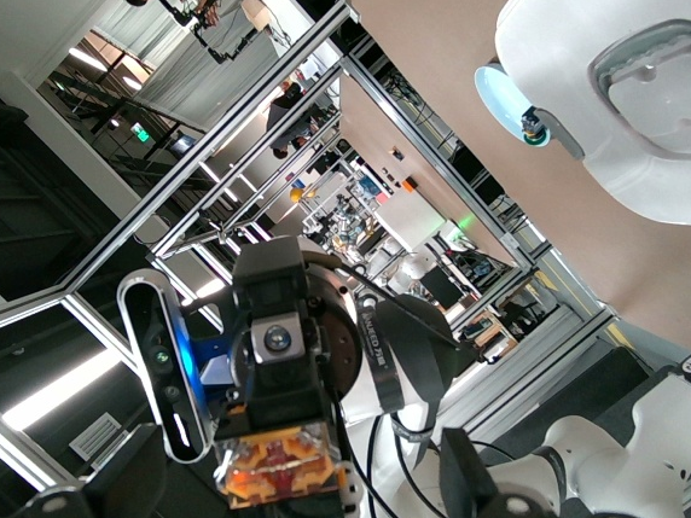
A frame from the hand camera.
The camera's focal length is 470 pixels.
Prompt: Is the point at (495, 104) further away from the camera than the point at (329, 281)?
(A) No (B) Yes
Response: (B)

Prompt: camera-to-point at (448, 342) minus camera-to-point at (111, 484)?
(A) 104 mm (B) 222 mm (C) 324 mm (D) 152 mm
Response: (B)

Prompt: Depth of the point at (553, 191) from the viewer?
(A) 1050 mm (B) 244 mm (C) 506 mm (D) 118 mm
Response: (A)

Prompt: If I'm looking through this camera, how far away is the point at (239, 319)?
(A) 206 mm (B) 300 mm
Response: (A)

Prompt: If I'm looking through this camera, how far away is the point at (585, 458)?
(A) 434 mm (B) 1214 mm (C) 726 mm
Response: (C)

